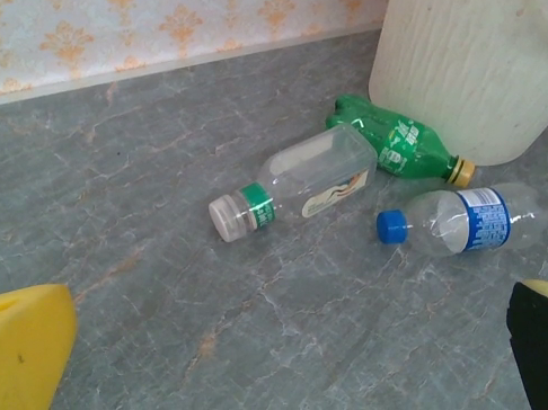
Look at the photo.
Input: To get to the green bottle seen at (412, 151) in this view, which way must the white-capped bottle seen at (326, 168) slide, left or right?
Output: right
Input: Quick check: is the blue cap seen at (391, 224) within 200 mm of the fingertips on the gripper, as the crow flies? Return a boolean.
Output: false
Input: To reach the green bottle seen at (412, 151), which vertical direction in the picture must the blue cap seen at (391, 224) travel?
Output: up
Input: Will moving the gripper forward by 200 mm overshoot the green bottle seen at (412, 151) at the fingertips? Return a boolean.
Output: false
